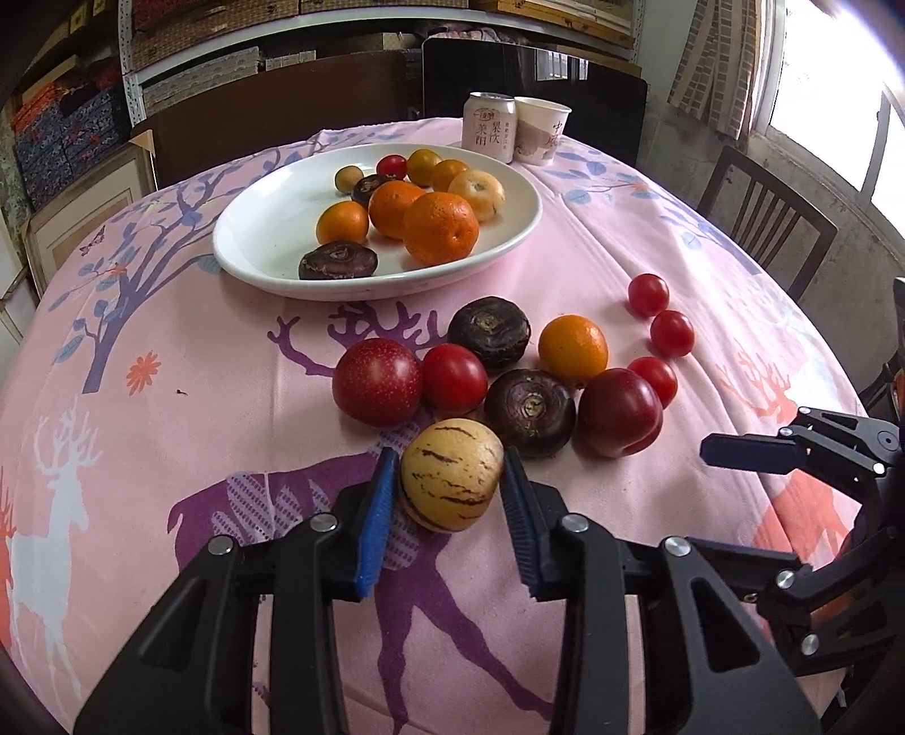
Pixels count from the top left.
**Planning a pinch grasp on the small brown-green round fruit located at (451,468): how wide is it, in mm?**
It's about 32 mm across.

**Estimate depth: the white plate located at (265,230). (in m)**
I'd estimate 0.24 m.

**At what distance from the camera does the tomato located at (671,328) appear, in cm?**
About 18 cm.

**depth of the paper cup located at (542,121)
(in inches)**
It's roughly 13 in from the lens.

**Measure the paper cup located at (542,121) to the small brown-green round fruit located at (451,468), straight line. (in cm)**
approx 41 cm

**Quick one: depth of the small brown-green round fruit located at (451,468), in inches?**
The camera is 4 in from the small brown-green round fruit located at (451,468).

